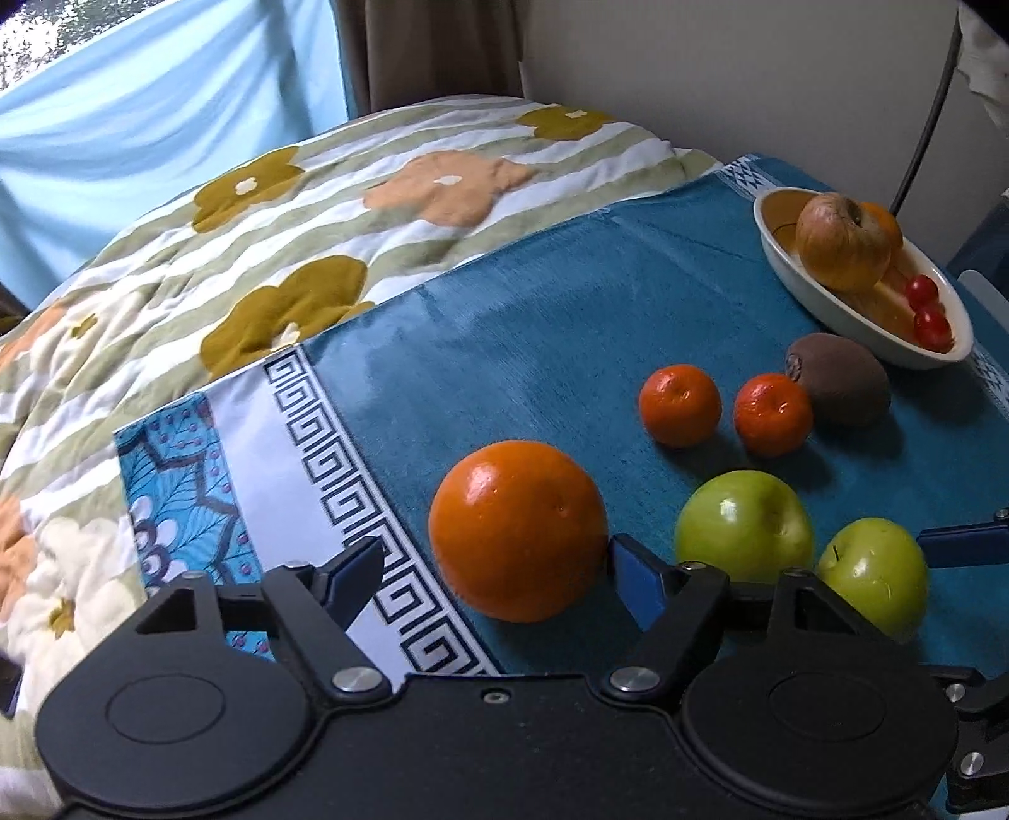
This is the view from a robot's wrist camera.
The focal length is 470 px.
For the large orange, the width is 2.2 inches.
From the camera's viewpoint, the farther of the flowered quilt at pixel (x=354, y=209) and the large orange is the flowered quilt.
Looking through the camera, the blue cloth is about 9.9 inches away.
